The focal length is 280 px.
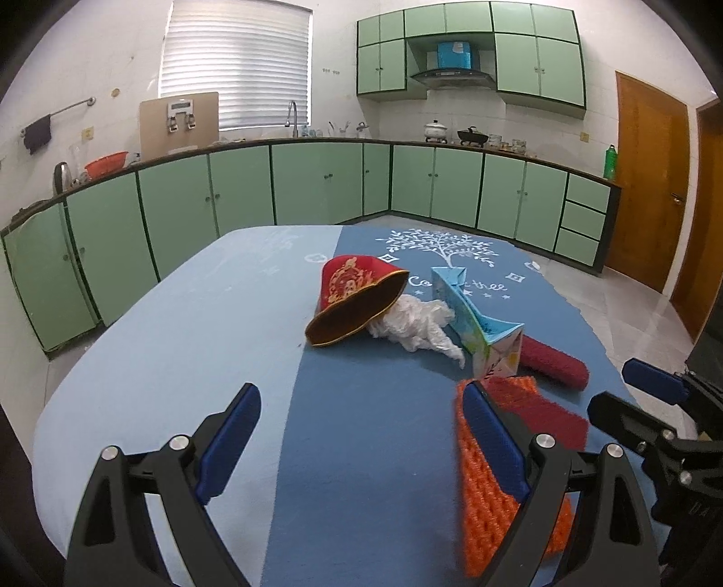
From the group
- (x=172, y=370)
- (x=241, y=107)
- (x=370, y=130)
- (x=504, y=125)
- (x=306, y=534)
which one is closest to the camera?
(x=306, y=534)

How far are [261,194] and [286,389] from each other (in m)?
1.709

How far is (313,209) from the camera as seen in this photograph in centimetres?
196.8

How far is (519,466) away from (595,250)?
7.752ft

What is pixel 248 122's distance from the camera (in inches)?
67.50

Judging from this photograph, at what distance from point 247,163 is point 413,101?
214.4 centimetres

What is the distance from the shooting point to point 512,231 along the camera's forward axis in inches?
78.49

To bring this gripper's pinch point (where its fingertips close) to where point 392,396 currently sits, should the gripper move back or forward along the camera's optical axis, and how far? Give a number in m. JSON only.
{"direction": "forward", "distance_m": 0.057}

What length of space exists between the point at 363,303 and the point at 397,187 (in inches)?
103.37

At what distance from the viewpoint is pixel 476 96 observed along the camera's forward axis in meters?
1.982

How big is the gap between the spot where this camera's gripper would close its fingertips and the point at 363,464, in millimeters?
59

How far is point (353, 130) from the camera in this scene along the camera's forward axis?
2552 millimetres

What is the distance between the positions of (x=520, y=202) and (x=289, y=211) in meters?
1.786

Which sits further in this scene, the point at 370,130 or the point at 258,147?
the point at 370,130

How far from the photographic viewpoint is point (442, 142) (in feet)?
7.425

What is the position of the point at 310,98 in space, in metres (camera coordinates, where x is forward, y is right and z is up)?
(2.013, -0.480, 1.960)

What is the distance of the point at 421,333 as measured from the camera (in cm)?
21.3

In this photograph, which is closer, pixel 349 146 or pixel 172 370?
pixel 172 370

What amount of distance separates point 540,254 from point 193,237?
249.5 centimetres

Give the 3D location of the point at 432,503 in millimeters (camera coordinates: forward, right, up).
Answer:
(121, 39, -108)

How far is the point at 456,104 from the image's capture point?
2.151 meters

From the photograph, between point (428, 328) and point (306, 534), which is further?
point (428, 328)

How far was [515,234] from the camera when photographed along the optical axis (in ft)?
6.515

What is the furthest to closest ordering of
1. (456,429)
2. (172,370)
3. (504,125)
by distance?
(504,125)
(172,370)
(456,429)

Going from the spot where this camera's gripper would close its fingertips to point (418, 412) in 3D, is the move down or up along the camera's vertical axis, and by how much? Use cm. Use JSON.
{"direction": "down", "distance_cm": 3.6}

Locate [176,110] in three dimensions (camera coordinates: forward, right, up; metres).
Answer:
(1.051, -1.109, 1.181)

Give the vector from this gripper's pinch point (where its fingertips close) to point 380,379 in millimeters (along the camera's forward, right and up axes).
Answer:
(71, 14, -19)
